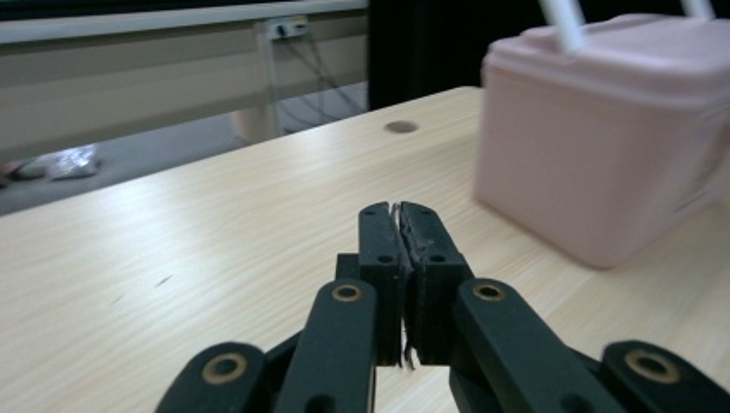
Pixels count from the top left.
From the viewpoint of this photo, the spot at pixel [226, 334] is 24.3 centimeters away.
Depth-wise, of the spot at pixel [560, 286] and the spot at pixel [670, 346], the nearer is the spot at pixel [670, 346].
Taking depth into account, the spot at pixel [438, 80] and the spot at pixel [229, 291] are 150.2 centimeters apart.
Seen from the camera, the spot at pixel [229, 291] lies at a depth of 27.6 centimeters.
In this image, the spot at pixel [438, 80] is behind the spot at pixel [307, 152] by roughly 110.4 centimeters.
